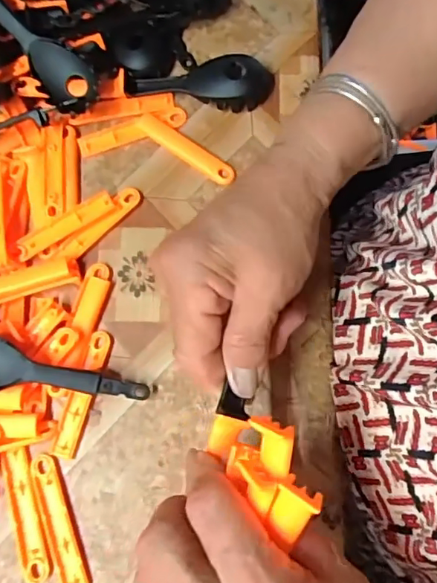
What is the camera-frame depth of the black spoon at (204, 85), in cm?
35.6
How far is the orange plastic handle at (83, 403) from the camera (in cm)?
31.3
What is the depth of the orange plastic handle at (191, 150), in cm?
35.1
